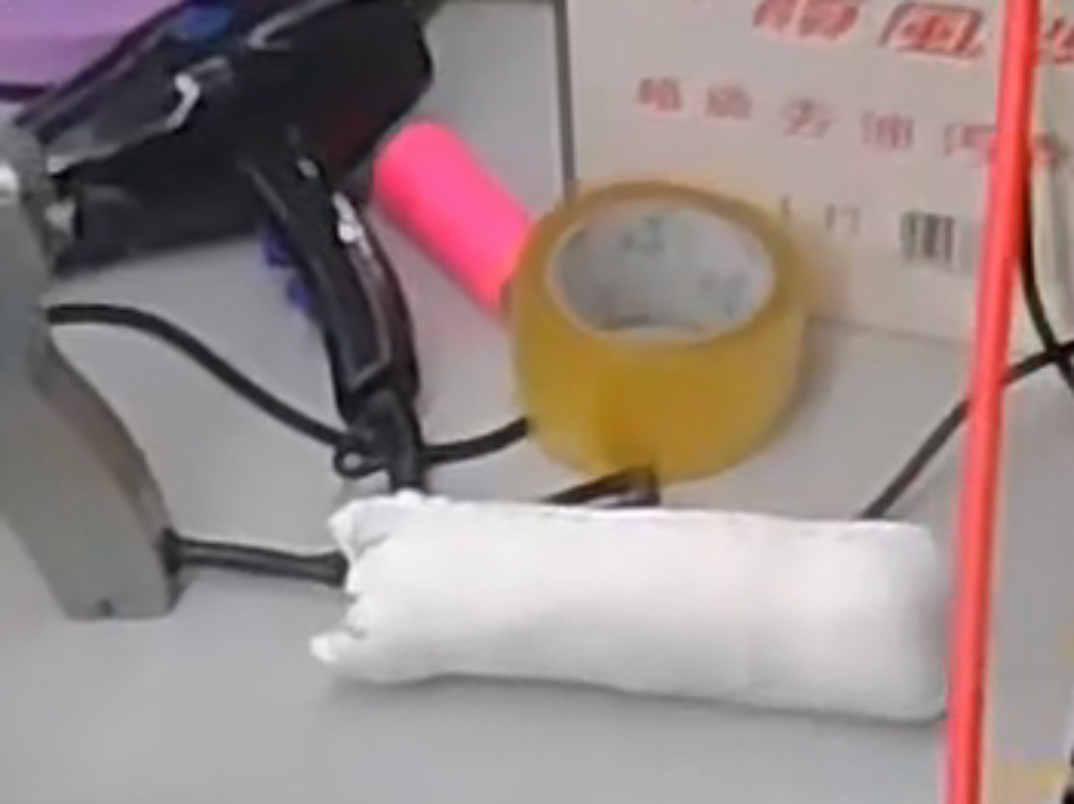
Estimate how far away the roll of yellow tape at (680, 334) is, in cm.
85.0
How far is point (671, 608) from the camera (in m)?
0.730
